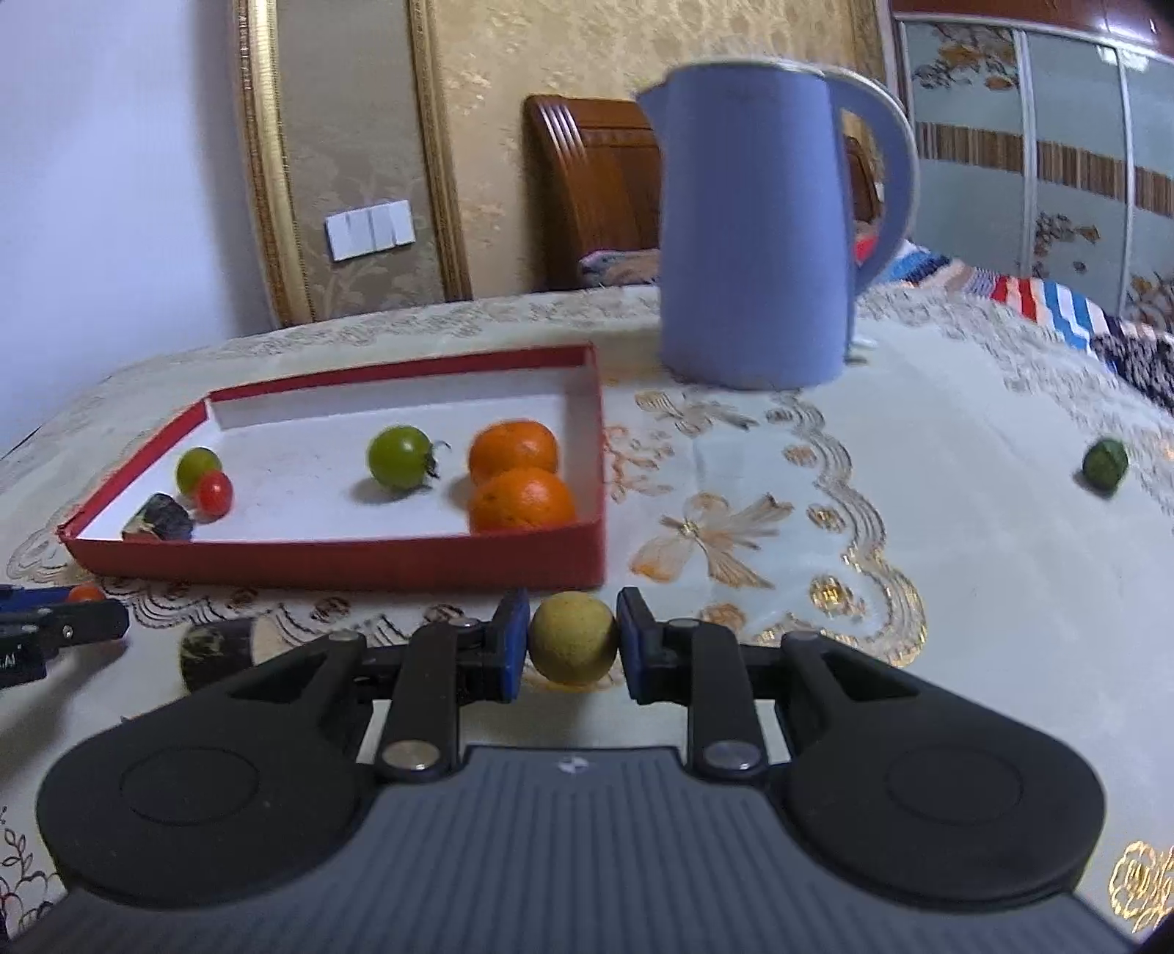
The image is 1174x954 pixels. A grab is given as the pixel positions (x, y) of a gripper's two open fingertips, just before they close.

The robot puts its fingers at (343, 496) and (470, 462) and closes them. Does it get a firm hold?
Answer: Yes

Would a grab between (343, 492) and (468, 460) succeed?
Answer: Yes

